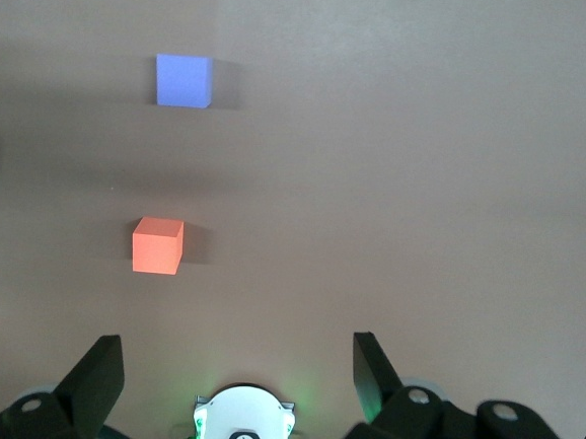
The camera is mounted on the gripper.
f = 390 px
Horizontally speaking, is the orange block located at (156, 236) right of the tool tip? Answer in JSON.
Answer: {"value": false}
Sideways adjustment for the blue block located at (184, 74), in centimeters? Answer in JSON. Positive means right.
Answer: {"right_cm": -8.3}
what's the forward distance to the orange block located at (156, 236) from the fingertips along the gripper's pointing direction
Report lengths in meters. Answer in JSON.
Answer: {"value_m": 0.388}
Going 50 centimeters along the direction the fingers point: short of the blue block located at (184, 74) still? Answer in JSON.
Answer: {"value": false}
